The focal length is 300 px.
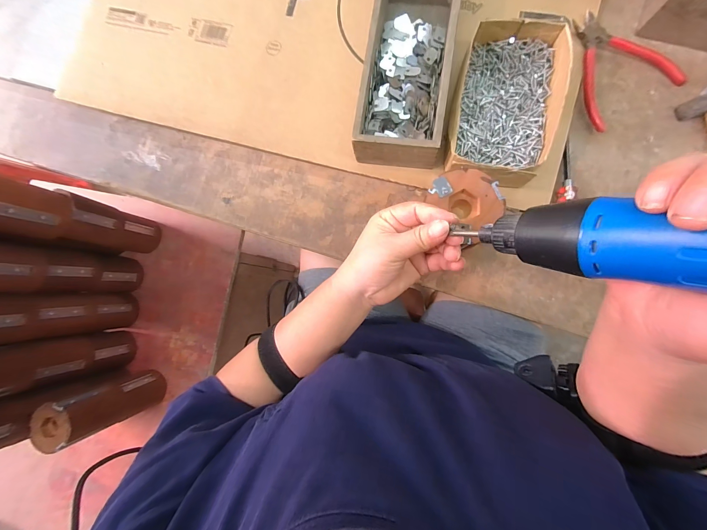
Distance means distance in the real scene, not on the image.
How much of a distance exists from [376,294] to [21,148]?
0.62 m

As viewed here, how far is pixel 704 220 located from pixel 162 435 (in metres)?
0.32

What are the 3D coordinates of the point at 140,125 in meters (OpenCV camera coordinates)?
(-0.329, -0.215, 0.463)

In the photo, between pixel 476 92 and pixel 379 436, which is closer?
pixel 379 436

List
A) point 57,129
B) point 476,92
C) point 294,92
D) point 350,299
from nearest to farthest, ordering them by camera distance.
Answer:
point 350,299, point 476,92, point 294,92, point 57,129

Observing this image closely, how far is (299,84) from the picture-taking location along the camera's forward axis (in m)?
0.42

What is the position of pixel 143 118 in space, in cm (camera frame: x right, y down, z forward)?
(-30.2, -21.0, 43.1)

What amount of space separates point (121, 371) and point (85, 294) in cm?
18.6

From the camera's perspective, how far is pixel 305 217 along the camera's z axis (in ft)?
1.38

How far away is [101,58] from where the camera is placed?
1.496 ft

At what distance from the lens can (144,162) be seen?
1.490 feet

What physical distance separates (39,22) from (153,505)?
2.377 feet

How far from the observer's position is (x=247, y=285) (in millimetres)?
753

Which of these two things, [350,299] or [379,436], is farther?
[350,299]

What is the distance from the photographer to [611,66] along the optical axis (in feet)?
1.26

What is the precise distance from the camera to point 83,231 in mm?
533

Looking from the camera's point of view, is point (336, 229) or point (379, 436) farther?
point (336, 229)

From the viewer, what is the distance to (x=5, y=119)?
0.49m

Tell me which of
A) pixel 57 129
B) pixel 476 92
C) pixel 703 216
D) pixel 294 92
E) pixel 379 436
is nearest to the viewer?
pixel 703 216

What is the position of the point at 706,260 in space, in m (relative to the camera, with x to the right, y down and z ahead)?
(0.123, -0.002, 0.105)

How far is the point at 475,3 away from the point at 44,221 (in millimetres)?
708

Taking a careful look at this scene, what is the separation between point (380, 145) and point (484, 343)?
0.987ft

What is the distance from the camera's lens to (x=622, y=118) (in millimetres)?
381
